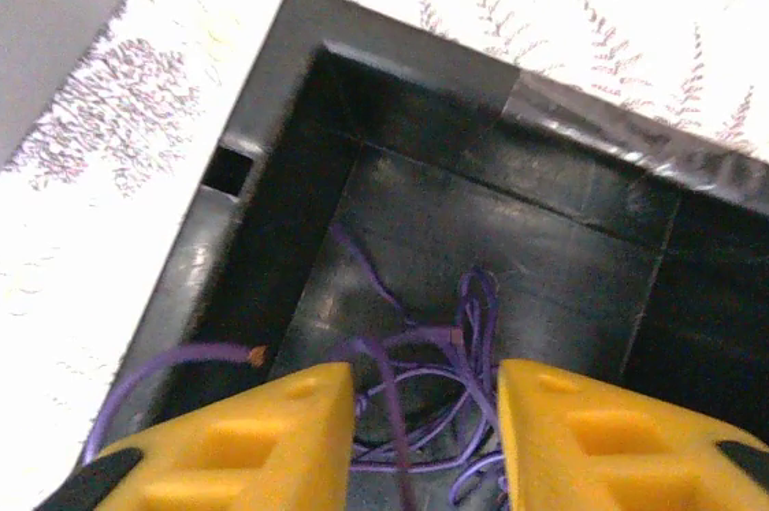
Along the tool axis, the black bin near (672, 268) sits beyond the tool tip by 2.2 inches.
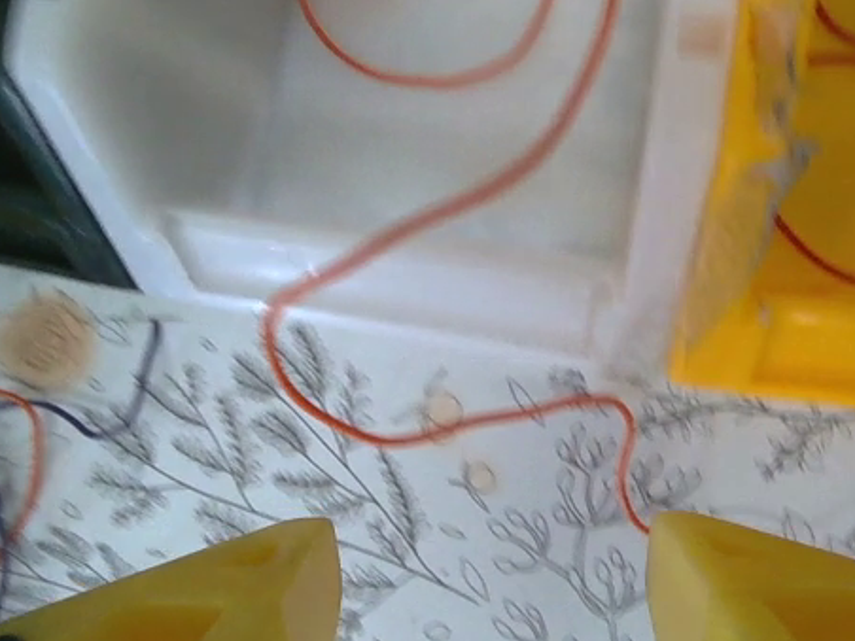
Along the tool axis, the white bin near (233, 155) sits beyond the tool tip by 4.3 inches.
